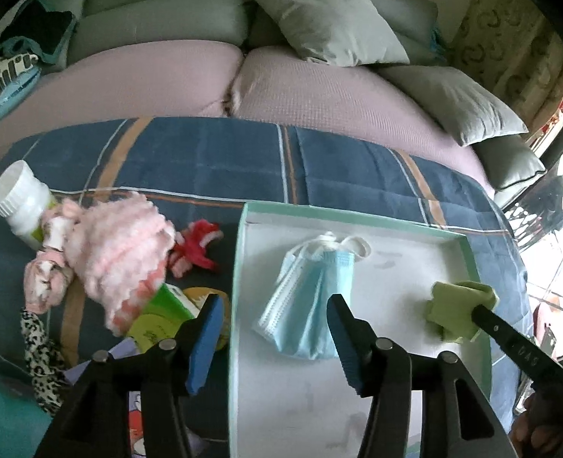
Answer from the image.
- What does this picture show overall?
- Black robotic grippers reach over a white tray holding a light blue fabric item, with assorted soft items and packages beside it on a dark blue striped cloth and a cushioned sofa behind.
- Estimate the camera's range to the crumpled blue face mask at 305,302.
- 0.168 m
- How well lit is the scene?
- The scene is well lit, and the main items are easy to see.
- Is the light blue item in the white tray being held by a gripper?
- No, it is lying in the tray without being gripped.
